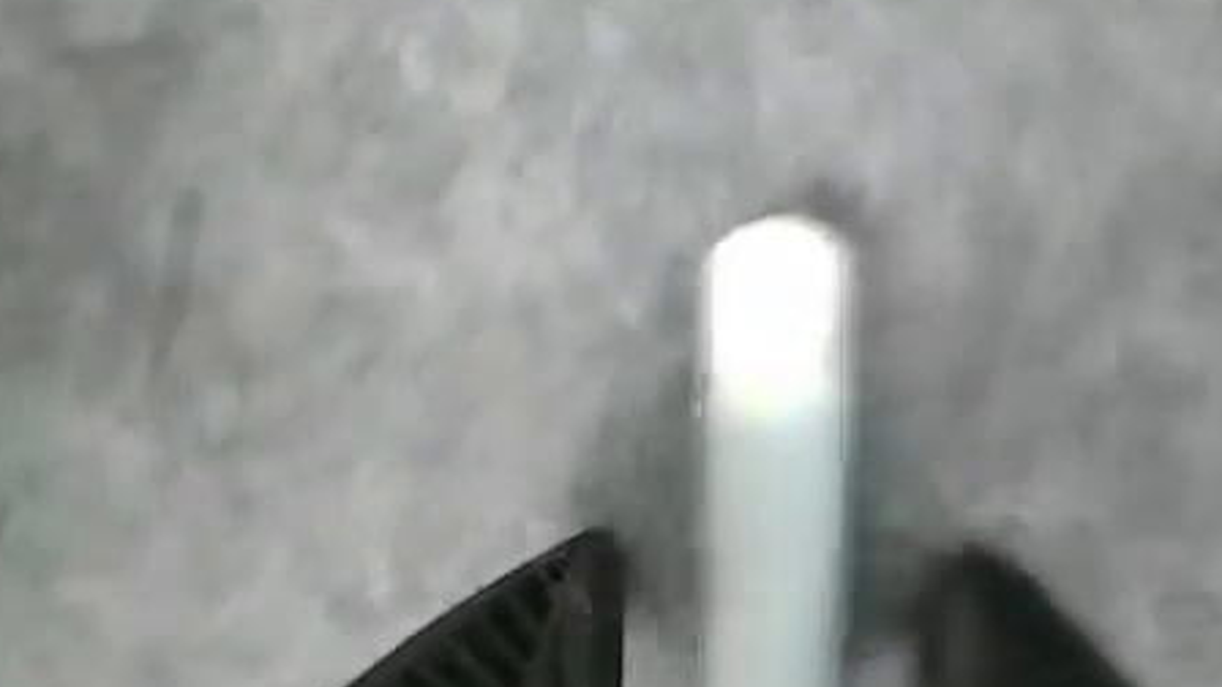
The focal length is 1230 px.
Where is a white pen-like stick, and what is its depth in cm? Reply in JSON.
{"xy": [778, 377], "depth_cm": 10.9}
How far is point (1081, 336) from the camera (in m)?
0.114
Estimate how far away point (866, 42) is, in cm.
10.5
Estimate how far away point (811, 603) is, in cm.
11.7
